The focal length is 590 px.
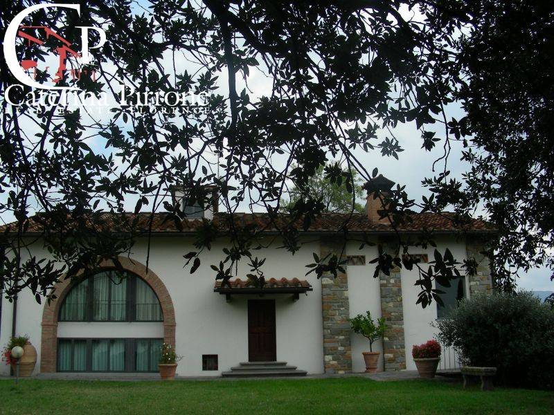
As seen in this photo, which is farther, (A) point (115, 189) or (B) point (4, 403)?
(B) point (4, 403)

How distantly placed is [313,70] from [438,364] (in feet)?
39.6

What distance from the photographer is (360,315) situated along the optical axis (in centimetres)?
1580

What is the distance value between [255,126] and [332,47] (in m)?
0.97

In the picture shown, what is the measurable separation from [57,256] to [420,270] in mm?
3597

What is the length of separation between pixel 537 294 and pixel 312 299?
227 inches

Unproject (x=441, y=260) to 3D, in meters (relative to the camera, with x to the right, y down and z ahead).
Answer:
(1.22, 0.39, 4.36)

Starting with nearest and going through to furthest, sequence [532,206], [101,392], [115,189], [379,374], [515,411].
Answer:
1. [115,189]
2. [532,206]
3. [515,411]
4. [101,392]
5. [379,374]

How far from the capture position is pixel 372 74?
489 centimetres

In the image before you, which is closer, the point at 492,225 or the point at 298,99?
the point at 298,99

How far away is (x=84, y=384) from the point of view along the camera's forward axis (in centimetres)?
1280

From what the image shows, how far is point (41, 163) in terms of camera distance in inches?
237

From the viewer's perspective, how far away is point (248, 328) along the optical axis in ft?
52.2

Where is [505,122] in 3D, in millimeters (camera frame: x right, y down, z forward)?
(2779, -1042, 7168)

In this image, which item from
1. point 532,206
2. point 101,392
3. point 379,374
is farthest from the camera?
point 379,374

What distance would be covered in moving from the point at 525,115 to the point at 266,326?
417 inches

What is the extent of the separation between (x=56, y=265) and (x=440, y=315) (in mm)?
10661

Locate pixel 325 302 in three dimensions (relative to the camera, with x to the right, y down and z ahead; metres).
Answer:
(1.32, 2.58, 15.91)

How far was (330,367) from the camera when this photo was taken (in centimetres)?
1546

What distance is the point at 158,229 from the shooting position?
15766 millimetres

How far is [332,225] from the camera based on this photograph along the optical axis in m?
16.3

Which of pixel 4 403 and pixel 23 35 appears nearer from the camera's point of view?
pixel 23 35

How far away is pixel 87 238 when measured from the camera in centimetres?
559
